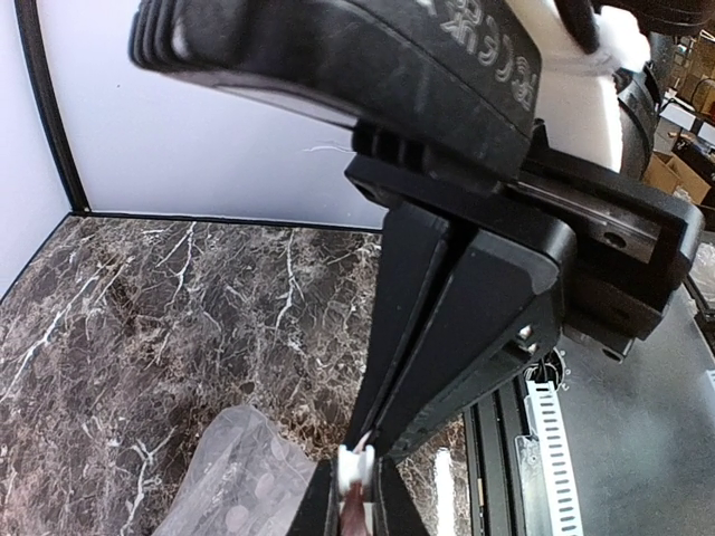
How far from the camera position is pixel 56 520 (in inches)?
10.03

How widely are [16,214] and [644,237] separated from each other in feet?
2.59

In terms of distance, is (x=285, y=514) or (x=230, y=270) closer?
(x=285, y=514)

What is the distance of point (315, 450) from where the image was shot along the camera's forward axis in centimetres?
35.7

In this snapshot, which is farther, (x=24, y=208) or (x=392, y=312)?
(x=24, y=208)

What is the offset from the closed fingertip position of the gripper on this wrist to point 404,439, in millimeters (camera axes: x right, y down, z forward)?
(13, -7, 6)

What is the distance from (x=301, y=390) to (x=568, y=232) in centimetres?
37.6

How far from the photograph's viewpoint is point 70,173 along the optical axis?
2.038ft

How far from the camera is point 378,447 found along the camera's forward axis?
0.10m

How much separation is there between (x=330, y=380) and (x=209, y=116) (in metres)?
0.45

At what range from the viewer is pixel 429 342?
3.55 inches

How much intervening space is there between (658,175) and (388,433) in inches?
133.62

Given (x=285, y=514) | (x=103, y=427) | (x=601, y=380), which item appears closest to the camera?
(x=285, y=514)

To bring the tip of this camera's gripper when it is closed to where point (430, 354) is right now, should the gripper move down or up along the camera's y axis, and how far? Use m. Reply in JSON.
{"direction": "up", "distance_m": 0.033}

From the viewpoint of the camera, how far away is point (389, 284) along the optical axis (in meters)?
0.10

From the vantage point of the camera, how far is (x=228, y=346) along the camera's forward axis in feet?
1.45

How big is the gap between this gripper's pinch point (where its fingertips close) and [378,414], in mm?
17

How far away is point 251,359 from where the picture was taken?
43.2 cm

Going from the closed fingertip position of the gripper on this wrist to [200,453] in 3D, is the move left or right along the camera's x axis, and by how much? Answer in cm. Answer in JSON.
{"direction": "left", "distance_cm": 15.3}

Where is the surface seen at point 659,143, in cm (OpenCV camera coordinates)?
(297.3, -120.0, 267.5)

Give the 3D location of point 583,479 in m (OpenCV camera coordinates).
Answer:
(0.261, 0.233, 0.325)

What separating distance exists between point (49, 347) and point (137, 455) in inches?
8.64

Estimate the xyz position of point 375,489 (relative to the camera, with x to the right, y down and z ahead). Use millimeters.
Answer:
(7, 53, 81)

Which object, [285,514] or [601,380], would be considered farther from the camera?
[601,380]

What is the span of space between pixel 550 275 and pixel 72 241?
0.73 m

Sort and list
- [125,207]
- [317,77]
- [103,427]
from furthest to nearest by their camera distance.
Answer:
[125,207] > [103,427] > [317,77]

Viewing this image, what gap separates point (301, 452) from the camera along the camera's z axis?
1.162 feet
